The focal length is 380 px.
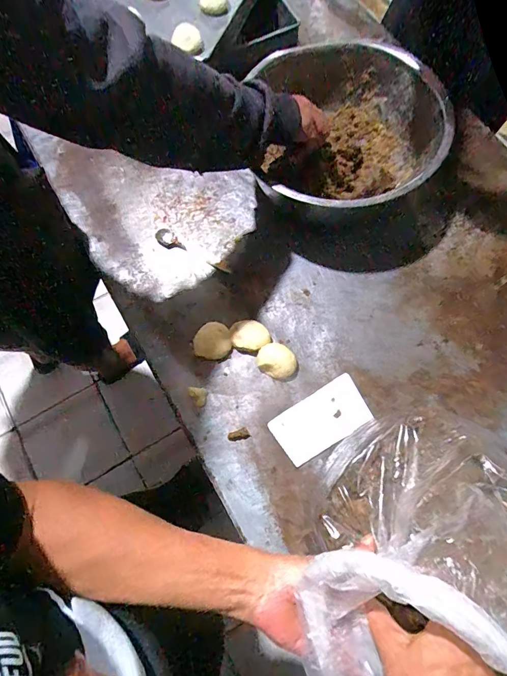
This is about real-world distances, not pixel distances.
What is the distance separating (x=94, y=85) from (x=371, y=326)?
0.506 m

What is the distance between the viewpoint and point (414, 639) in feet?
1.058

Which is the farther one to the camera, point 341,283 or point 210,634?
point 341,283

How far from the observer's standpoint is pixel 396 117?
2.409ft

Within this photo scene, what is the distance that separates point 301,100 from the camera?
1.859 ft

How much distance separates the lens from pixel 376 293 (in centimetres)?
66.6

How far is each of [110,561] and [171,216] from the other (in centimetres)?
57.2

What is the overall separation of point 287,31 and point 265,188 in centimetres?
43.0

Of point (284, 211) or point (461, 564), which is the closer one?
point (461, 564)

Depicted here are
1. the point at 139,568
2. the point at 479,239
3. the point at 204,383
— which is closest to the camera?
the point at 139,568

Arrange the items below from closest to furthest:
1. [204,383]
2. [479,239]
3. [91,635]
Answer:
[91,635], [204,383], [479,239]

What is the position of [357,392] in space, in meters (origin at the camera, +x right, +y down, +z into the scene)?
(0.167, 0.087, 0.619)

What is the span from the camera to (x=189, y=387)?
2.090 ft

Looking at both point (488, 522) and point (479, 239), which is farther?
point (479, 239)

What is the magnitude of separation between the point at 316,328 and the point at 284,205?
22.5 cm

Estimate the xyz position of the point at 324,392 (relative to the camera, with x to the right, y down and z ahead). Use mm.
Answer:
(114, 87, 618)

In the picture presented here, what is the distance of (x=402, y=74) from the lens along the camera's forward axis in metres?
0.694

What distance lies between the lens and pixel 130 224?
2.365 feet

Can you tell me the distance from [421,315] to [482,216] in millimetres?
256

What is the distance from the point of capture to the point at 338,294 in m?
0.668

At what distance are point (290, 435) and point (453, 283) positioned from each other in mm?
399

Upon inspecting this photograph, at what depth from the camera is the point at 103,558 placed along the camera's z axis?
0.338 metres

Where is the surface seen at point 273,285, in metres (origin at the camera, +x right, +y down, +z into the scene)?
(0.036, -0.096, 0.697)
